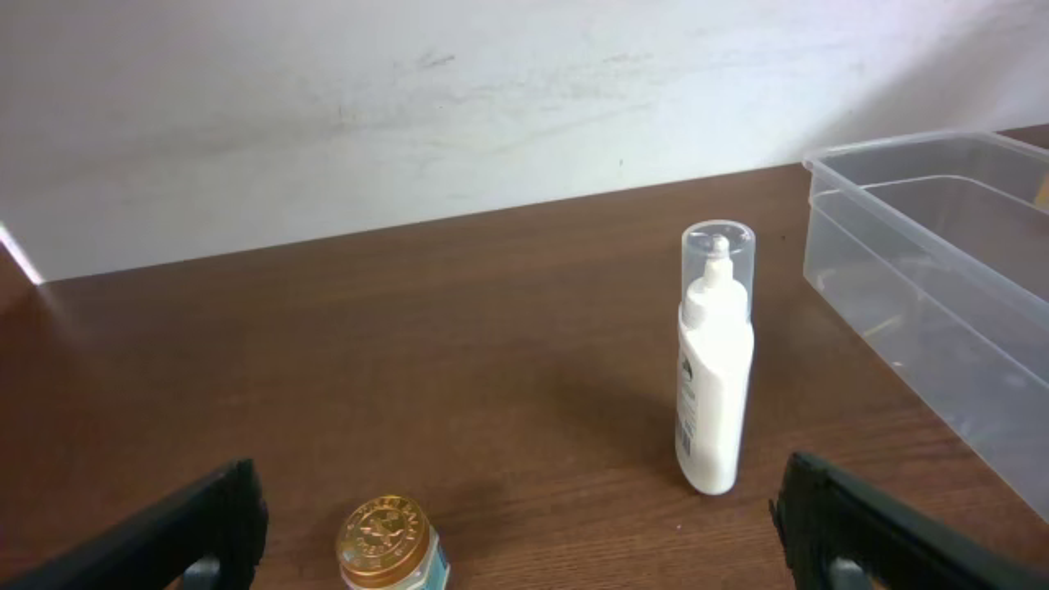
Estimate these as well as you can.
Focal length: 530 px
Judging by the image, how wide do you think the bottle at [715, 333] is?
about 0.030 m

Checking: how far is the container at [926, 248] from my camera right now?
about 0.273 m

